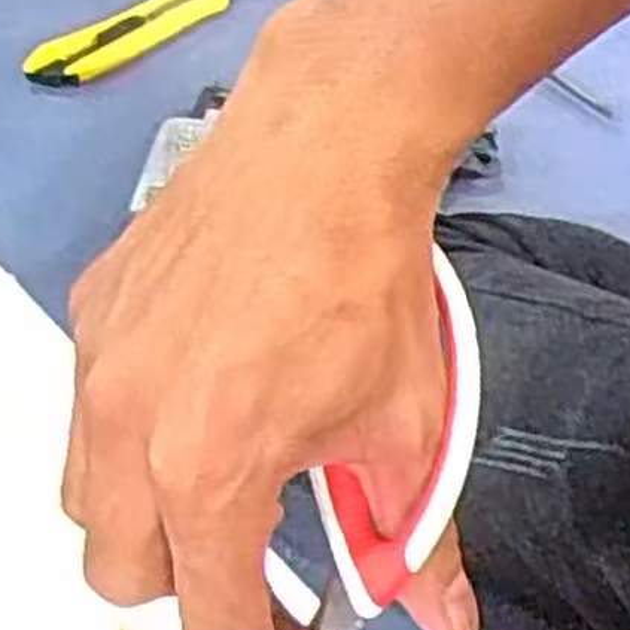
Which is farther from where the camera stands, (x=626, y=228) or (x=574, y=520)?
(x=626, y=228)

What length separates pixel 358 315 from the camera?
0.25m

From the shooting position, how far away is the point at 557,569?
460 mm

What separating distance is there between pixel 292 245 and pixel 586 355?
0.23 m

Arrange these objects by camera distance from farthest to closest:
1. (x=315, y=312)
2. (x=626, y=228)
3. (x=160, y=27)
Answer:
(x=160, y=27)
(x=626, y=228)
(x=315, y=312)

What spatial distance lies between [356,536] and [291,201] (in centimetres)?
8.4

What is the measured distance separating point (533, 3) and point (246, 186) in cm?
7.7

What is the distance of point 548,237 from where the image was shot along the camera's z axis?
54.3cm

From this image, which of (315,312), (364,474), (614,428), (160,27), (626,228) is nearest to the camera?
(315,312)

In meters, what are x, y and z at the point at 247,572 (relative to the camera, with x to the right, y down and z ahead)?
(-0.014, 0.056, 0.254)

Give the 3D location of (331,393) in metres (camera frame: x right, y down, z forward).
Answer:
(0.004, 0.017, 0.252)

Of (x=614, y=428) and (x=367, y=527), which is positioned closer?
(x=367, y=527)

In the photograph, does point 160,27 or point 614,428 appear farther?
point 160,27

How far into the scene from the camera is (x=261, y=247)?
0.25 m

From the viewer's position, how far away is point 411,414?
26.7cm

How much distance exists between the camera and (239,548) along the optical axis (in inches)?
9.89

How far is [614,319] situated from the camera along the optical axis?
46.2 centimetres

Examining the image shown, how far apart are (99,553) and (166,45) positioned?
0.53 meters

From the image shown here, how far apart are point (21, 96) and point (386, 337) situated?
21.06 inches

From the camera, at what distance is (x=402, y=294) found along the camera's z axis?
0.857 feet

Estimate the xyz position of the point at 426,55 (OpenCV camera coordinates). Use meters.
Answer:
(0.025, -0.057, 0.251)

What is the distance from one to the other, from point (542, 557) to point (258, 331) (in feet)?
0.85

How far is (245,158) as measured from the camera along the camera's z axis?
0.26 m
